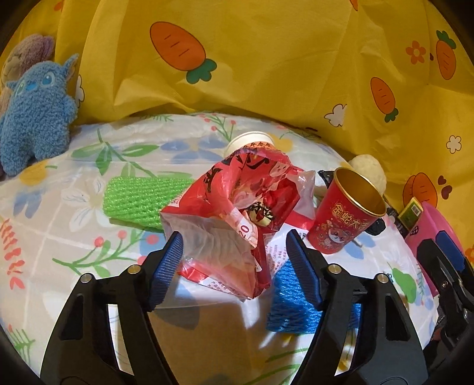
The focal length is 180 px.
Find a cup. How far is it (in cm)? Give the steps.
Location: (252, 138)
Edges: (227, 146), (271, 138)
Apparent size = sqrt((271 - 227)^2 + (146 - 138)^2) = 45 px
Actual size: about 5.7 cm
Distance = focal length * actual size / apparent size = 180 * 5.7 / 45 = 22.8 cm
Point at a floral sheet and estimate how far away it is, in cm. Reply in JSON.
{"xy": [191, 332], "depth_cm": 10.2}
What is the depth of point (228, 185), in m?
0.092
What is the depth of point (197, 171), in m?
0.245
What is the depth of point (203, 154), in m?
0.279
